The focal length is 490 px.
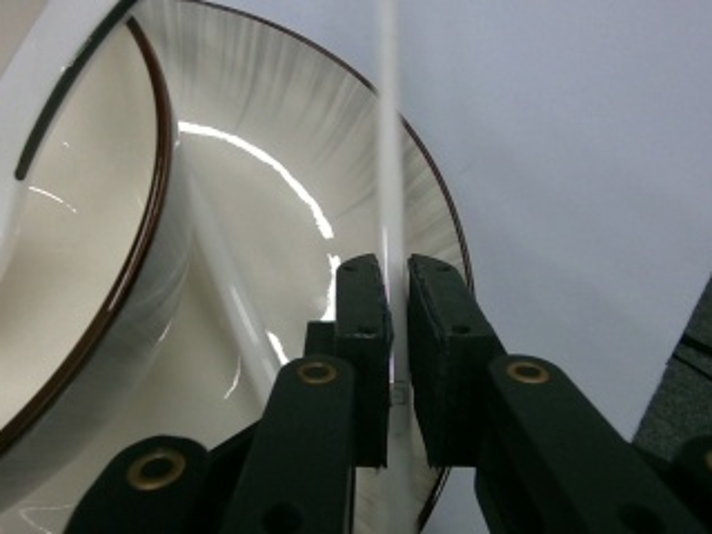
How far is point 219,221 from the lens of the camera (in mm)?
140

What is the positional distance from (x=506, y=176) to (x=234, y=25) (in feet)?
0.321

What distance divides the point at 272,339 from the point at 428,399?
6.2cm

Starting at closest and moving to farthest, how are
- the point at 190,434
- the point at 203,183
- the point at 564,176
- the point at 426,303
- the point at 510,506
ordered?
the point at 510,506, the point at 426,303, the point at 190,434, the point at 203,183, the point at 564,176

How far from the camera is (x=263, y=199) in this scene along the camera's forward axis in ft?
0.471

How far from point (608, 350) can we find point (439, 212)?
0.073m

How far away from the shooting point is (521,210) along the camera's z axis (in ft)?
0.527

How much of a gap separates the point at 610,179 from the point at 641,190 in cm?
1.2

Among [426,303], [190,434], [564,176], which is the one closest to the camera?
[426,303]

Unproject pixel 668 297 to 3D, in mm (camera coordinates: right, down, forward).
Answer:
(100, 10, 154)

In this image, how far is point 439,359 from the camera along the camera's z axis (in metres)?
0.075

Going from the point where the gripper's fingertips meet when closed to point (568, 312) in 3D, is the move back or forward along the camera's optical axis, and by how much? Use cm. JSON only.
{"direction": "forward", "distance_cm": 3.5}

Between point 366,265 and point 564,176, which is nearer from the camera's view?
point 366,265

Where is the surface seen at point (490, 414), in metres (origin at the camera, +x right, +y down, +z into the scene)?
(0.019, 0.021, 0.068)

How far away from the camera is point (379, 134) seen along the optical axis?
127mm

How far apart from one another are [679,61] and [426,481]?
204 mm

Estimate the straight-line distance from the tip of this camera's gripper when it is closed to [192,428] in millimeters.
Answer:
61

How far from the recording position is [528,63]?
18.7 centimetres

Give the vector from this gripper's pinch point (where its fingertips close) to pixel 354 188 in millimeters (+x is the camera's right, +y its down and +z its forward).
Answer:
(-8, -29, 27)

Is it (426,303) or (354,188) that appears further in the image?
(354,188)

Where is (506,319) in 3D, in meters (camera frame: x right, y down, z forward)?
(0.045, 0.016, 0.145)

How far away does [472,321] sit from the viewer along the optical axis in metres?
0.077

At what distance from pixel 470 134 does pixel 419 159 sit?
6.1 cm

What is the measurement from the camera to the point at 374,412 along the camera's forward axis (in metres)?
0.077

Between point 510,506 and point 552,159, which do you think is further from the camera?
point 552,159

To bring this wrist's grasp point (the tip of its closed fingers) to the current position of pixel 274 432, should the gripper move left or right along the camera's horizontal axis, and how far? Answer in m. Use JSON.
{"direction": "left", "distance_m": 0.017}

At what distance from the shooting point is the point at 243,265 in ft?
0.451
